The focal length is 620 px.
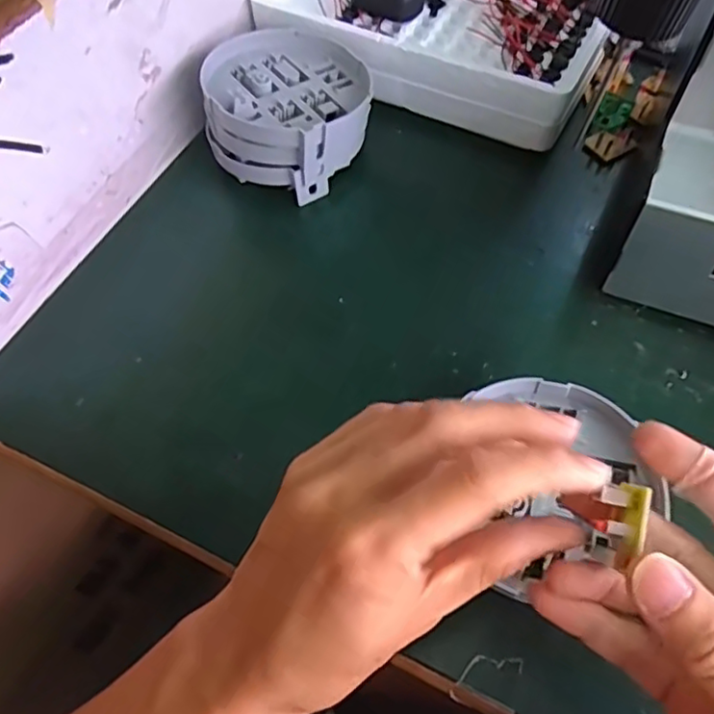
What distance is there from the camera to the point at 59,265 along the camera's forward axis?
14.51 inches

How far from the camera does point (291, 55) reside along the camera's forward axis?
41.7 centimetres

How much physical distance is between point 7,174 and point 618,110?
0.385 meters

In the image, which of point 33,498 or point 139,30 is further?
point 33,498

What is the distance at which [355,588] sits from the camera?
18.1cm

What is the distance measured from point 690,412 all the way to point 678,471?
0.129 metres

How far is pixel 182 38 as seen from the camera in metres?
0.395

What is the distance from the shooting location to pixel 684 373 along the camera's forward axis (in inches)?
13.28

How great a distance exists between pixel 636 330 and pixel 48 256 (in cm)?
34.0

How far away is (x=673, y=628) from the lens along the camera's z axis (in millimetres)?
183

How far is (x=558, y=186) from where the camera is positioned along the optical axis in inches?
17.16

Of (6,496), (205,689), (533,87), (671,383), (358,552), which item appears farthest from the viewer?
(6,496)

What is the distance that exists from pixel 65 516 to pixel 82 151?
353 millimetres

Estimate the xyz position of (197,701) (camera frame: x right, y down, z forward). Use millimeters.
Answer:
(-56, 121, 218)

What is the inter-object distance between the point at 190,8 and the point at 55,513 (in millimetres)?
414

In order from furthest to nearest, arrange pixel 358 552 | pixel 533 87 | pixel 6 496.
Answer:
pixel 6 496 → pixel 533 87 → pixel 358 552

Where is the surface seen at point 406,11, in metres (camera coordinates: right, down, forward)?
(0.034, -0.240, 0.430)

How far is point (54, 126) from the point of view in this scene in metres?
0.330

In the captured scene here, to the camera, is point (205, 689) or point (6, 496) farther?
point (6, 496)

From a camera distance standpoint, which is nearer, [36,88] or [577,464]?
[577,464]

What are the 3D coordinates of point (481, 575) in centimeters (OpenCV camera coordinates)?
(4.2, 7.4, 21.1)

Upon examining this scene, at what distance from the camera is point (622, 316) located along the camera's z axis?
0.357m
